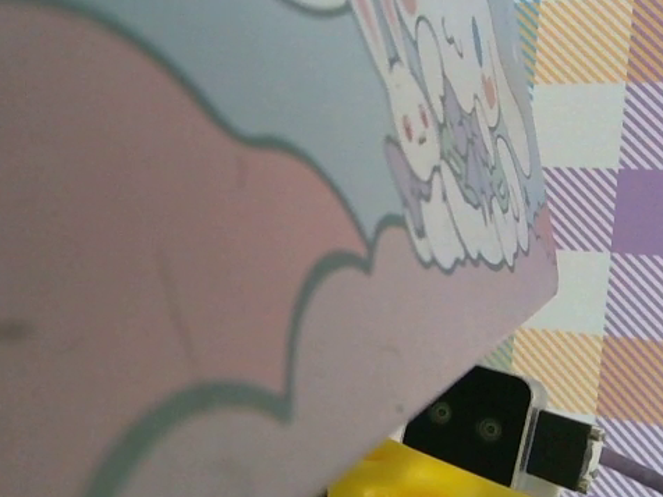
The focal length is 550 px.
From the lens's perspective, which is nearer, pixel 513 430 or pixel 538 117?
pixel 513 430

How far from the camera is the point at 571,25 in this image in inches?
23.39

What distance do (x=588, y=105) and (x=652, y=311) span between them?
0.224 m

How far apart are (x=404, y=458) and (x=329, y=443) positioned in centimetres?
2.0

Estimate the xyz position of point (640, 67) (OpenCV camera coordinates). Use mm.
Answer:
(315, -185, 581)

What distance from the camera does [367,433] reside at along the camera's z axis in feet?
0.225

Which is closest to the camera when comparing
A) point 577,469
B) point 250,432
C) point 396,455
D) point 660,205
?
point 250,432

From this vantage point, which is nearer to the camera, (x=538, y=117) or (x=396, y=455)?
(x=396, y=455)

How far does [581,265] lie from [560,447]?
45.6cm

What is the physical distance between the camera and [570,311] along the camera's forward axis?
1.987 feet

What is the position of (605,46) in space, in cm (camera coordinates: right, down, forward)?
(28.4, -21.0, 58.7)

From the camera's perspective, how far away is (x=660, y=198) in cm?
58.1

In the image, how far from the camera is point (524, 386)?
0.636ft

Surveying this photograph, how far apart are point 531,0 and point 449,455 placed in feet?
1.827

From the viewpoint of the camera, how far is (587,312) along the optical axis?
1.975ft

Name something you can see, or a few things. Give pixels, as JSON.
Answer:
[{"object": "tin", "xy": [199, 192]}]

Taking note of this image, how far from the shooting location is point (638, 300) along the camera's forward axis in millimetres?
590

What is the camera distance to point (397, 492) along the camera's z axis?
72 mm
